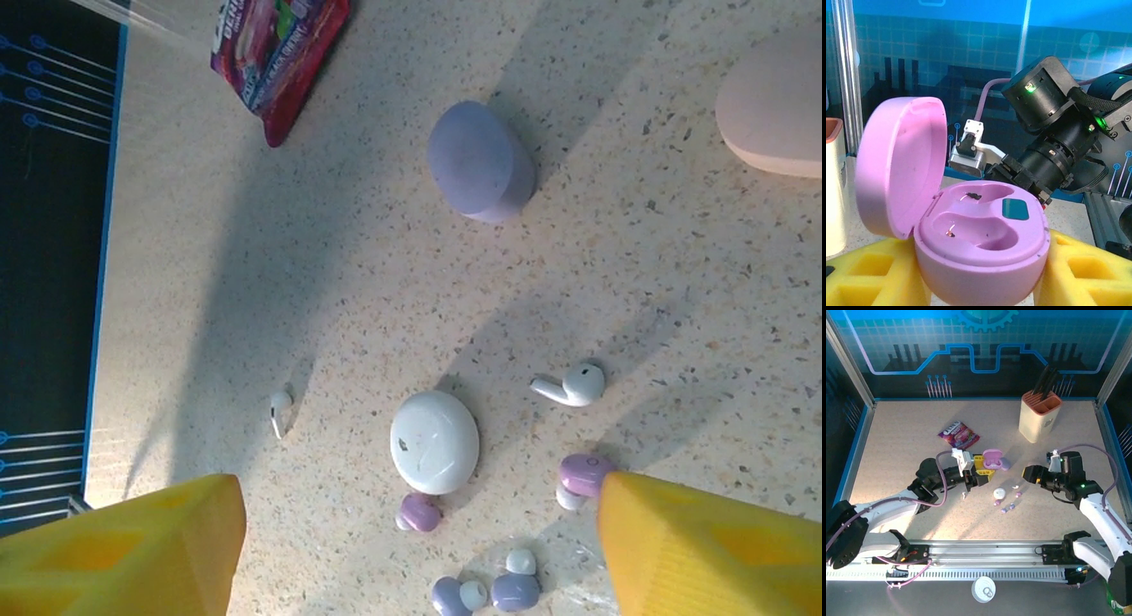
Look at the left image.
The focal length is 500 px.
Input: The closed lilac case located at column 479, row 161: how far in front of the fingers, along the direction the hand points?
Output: 161 mm
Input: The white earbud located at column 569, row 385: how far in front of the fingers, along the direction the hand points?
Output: 99 mm
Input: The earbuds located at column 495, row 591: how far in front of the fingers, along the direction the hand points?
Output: 72 mm
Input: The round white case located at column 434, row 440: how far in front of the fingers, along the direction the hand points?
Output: 115 mm
